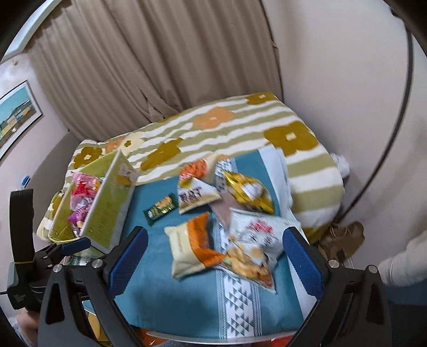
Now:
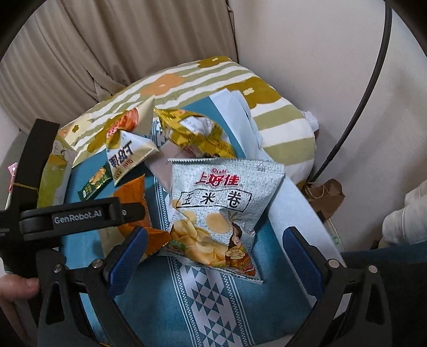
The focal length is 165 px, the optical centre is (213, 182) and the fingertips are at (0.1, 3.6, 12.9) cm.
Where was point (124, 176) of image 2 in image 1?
[191, 209]
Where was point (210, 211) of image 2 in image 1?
[253, 246]
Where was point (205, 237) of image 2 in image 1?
[248, 260]
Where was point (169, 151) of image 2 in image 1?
[228, 199]
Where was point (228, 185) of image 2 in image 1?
[265, 232]
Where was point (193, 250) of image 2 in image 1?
[237, 267]
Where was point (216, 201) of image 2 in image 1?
[257, 241]
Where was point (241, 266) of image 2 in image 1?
[265, 279]
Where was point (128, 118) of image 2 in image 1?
[199, 168]
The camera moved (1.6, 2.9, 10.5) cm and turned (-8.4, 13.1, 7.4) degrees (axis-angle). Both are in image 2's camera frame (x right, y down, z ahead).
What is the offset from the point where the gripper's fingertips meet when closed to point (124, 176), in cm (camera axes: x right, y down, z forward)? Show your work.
Same point in image 1: (191, 209)
Lens distortion: too large to triangulate
Estimated depth ≈ 24.8 cm
Right of the camera ≈ -15.0 cm
Down from the camera ≈ -1.1 cm
From the fingertips = (right, down, depth) - fingertips = (-15.0, -1.1, 24.8) - (0.1, 3.6, 12.9) = (-15.1, -4.7, 11.9) cm
Between the fingers? no
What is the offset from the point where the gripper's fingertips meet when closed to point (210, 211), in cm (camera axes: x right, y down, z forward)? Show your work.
Same point in image 1: (253, 246)
Lens distortion: small
Corrected for the turn = (253, 246) rotated by (8.4, -13.1, -7.4) degrees = (219, 215)
Disparity in x = 219 - 210 = 9 px, too small to triangulate
Estimated depth ≈ 13.7 cm
Right of the camera = (x - centre x) × depth / focal length = (210 - 213) × 13.7 / 165 = -0.2 cm
Down from the camera = (y - centre y) × depth / focal length = (211 - 182) × 13.7 / 165 = 2.4 cm
From the fingertips = (right, down, depth) - fingertips = (-0.2, 2.4, 13.7) - (0.1, 3.6, 12.9) = (-0.3, -1.2, 0.8) cm
Between the fingers? maybe
